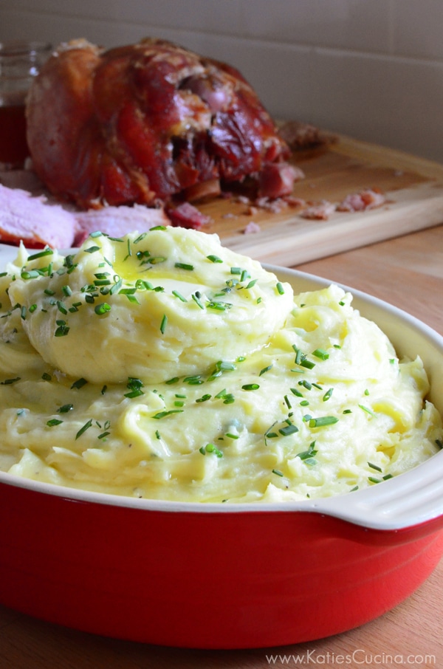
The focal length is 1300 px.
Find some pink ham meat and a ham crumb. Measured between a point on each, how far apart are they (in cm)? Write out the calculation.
Pink ham meat: pixel (148, 128), depth ≈ 87.9 cm
Ham crumb: pixel (362, 201), depth ≈ 88.0 cm
Difference in the image plane ≈ 15.2 cm
Depth difference = 88.0 - 87.9 = 0.1 cm
Total distance = √(difference in the image plane² + depth difference²) = √(15.2² + 0.1²) = 15.2 cm
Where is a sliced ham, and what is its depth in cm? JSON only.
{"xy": [117, 221], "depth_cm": 85.6}
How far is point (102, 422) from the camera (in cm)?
56.2
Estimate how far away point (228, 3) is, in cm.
107.8
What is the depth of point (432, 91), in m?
0.965
